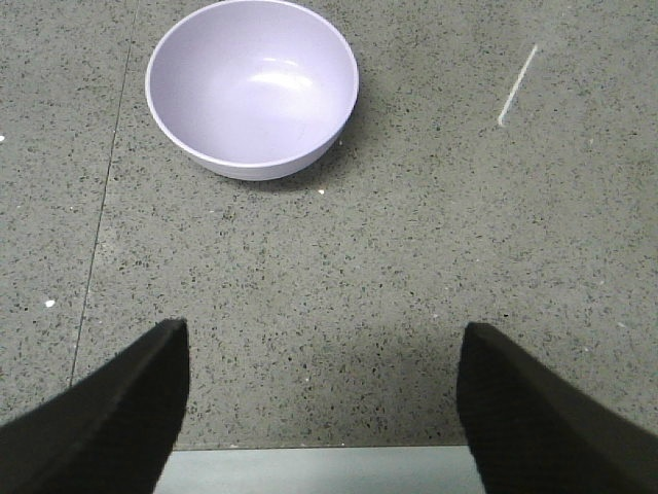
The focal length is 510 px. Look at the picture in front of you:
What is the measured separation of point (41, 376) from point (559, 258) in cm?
33.2

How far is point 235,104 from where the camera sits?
36.9cm

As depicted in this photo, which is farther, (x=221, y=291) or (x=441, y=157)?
(x=441, y=157)

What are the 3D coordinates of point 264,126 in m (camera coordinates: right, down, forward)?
(-0.046, -0.075, 0.366)

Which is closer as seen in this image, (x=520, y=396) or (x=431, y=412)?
(x=520, y=396)

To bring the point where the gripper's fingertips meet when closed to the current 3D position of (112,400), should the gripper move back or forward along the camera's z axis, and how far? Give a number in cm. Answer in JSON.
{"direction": "back", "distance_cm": 4.0}

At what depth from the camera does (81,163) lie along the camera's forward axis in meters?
0.358

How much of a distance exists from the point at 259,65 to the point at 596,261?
10.66 inches

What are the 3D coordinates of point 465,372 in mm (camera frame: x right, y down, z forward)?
(31, 33, 118)

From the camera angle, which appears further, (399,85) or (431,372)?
(399,85)

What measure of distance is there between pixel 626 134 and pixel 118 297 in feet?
1.244

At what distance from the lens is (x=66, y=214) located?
34.3cm

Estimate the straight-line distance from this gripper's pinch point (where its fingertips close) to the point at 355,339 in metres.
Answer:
0.200

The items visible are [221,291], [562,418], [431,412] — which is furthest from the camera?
[221,291]

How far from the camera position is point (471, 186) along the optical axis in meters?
0.363

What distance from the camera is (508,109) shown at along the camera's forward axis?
39.2cm

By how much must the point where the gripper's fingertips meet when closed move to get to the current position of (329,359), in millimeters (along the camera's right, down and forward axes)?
(1, 49, 190)

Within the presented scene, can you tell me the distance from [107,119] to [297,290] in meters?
0.190

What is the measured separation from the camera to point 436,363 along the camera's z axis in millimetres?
312

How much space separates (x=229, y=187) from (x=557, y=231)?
0.747 feet

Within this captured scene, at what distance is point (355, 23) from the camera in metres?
0.420

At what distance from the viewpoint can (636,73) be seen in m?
0.411

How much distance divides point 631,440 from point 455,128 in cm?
33.3

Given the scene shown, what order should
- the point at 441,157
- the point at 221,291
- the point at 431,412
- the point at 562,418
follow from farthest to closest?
the point at 441,157, the point at 221,291, the point at 431,412, the point at 562,418

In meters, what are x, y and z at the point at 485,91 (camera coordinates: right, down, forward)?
(0.122, -0.108, 0.398)

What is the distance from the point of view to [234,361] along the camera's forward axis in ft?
1.010

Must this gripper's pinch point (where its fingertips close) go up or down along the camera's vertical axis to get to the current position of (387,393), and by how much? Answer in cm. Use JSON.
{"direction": "down", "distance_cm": 6.7}
